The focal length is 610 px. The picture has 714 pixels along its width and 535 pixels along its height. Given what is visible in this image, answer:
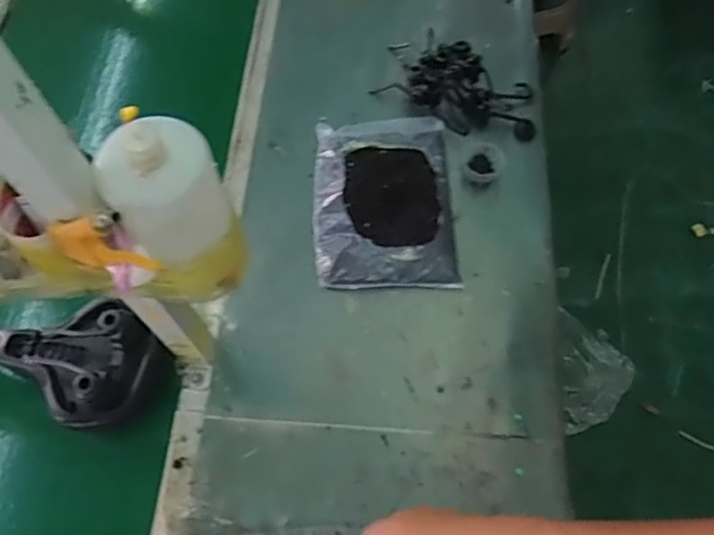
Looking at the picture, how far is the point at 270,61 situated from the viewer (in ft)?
3.69

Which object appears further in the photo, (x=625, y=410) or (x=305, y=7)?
(x=625, y=410)

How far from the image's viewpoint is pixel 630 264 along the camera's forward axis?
5.487 feet

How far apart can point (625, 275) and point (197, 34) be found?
125.7 centimetres

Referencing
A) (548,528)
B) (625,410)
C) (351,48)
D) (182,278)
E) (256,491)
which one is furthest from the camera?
(625,410)

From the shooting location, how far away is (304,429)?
83.5cm

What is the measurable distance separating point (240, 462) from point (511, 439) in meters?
0.36

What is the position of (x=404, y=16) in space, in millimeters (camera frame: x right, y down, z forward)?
(92, -490, 1188)

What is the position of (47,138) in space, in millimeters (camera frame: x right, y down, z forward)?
(-221, -92, 435)

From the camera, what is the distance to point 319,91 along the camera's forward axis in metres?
1.09

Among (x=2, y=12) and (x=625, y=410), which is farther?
(x=625, y=410)

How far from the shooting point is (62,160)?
452mm

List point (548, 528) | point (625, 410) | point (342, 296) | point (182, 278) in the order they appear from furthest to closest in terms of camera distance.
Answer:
1. point (625, 410)
2. point (342, 296)
3. point (182, 278)
4. point (548, 528)

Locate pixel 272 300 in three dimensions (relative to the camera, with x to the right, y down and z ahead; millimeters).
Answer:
(-124, 48, 899)

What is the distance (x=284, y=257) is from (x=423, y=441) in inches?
13.34

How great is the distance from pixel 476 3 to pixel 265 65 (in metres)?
0.43

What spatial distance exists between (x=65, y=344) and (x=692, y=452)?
1430mm

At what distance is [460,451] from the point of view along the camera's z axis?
81.2 cm

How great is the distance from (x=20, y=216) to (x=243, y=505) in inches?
17.89

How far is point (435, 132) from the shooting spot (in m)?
1.04

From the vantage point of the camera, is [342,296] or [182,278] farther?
[342,296]

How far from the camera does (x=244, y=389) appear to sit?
0.86 m

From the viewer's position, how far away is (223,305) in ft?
2.97
